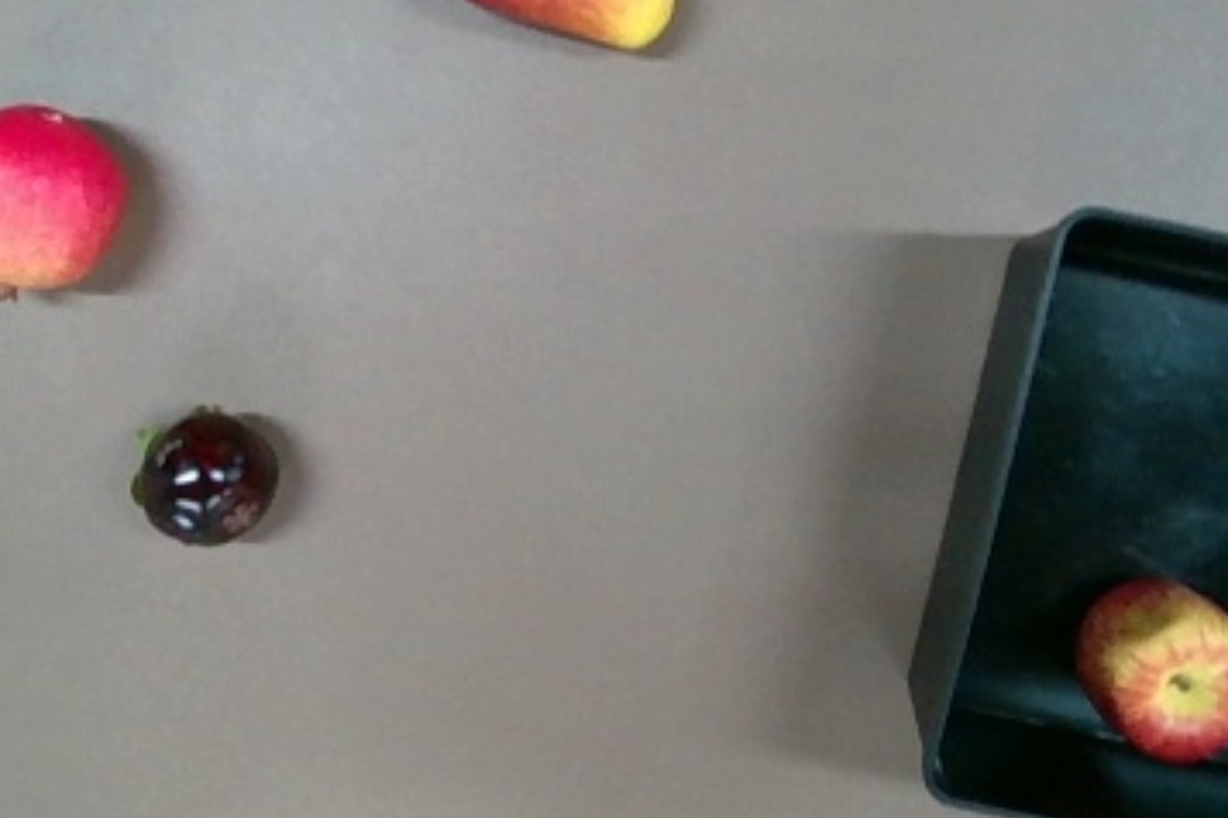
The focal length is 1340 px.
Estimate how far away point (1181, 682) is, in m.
0.55
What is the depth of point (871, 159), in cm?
59.8
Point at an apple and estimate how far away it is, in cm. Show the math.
Location: (1160, 658)
Edge pixels: (1113, 722), (1222, 613)
Span in pixels = sqrt((1222 - 1113)^2 + (722 - 613)^2) = 154 px
Actual span: about 6.5 cm
Depth = focal length * actual span / span in pixels = 1340 * 6.5 / 154 = 56.6 cm
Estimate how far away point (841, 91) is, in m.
0.59
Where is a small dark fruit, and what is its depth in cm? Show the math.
Location: (204, 486)
Edge pixels: (146, 448), (266, 508)
Span in pixels = sqrt((266 - 146)^2 + (508 - 448)^2) = 134 px
Actual span: about 5.8 cm
Depth = focal length * actual span / span in pixels = 1340 * 5.8 / 134 = 58.0 cm
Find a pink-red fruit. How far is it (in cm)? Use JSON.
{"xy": [36, 190], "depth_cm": 55.4}
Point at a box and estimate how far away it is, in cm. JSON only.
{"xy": [1191, 400], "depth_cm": 60.5}
